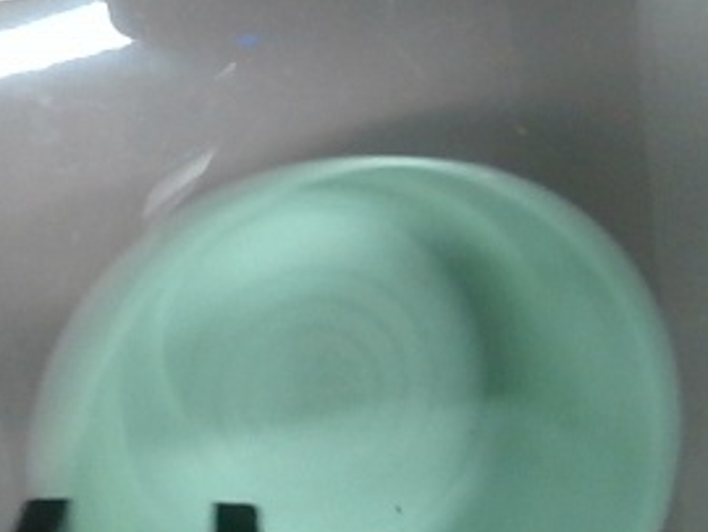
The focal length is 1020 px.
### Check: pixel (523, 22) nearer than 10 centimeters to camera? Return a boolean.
False

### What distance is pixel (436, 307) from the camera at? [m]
About 0.233 meters

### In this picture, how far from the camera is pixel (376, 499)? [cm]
About 24.4 centimeters

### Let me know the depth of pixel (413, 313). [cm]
About 23.4 centimeters

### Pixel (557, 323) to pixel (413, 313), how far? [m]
About 0.034 meters

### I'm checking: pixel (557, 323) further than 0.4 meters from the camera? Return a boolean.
False

